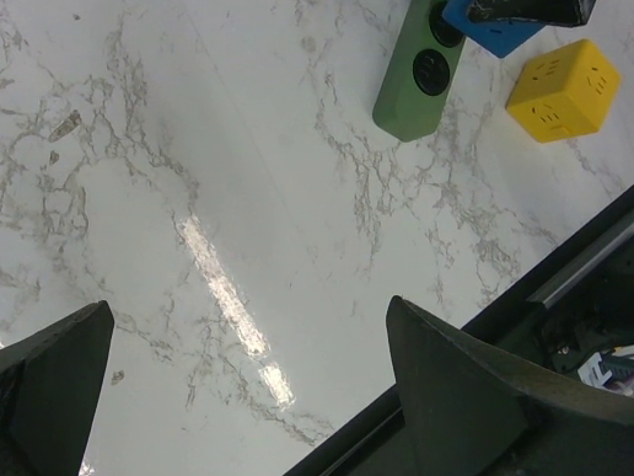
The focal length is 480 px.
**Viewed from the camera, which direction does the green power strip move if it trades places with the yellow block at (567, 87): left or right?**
Right.

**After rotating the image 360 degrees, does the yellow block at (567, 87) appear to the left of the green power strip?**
No.

